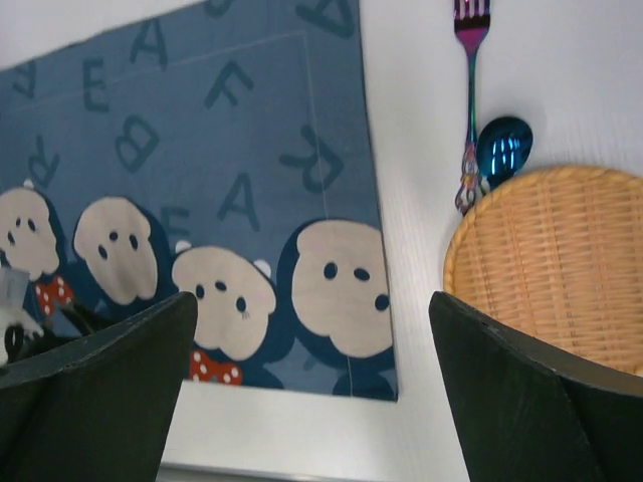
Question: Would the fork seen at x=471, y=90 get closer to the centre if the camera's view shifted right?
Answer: Yes

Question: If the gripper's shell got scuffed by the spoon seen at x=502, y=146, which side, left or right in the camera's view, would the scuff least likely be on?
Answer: Left

